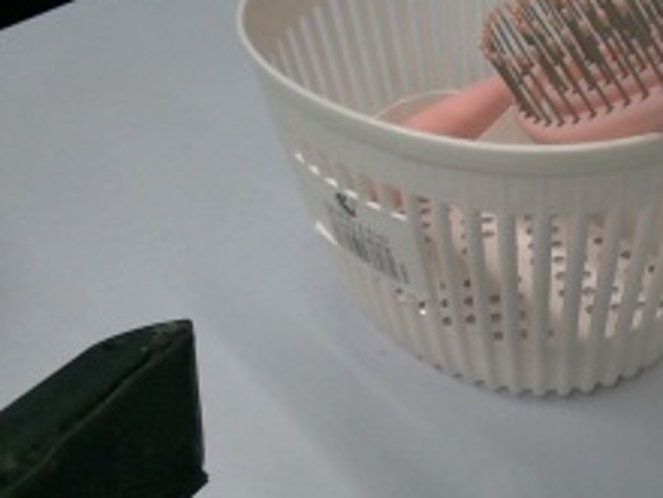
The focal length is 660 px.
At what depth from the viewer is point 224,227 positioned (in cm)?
29.8

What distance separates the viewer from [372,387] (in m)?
0.220

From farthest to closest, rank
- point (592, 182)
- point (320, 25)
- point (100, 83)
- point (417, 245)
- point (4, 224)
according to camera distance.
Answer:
point (100, 83)
point (4, 224)
point (320, 25)
point (417, 245)
point (592, 182)

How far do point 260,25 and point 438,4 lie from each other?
0.078 m

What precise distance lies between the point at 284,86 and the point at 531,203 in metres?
0.068

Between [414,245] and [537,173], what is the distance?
1.74 inches

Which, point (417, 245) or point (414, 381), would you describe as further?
point (414, 381)

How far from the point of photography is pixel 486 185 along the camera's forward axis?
0.139 metres

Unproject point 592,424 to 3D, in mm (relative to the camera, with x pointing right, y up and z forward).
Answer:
(80, -54, 190)

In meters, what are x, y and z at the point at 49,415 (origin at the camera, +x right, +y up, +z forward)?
(-0.028, -0.017, 0.070)

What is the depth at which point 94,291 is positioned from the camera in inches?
11.35

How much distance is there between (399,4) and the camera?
0.834ft

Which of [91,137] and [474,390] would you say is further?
[91,137]

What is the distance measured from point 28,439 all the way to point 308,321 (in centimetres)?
18.4

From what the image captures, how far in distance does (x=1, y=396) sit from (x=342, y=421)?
0.130 m

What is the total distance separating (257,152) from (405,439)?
0.176 metres

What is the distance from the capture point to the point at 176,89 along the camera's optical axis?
39.4 centimetres

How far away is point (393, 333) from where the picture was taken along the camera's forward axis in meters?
0.219

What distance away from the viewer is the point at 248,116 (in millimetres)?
358

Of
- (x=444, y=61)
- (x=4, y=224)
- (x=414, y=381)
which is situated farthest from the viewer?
(x=4, y=224)

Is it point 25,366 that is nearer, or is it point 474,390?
point 474,390

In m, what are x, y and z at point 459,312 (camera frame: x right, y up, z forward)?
(0.036, -0.018, 0.179)

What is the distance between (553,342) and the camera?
179 millimetres
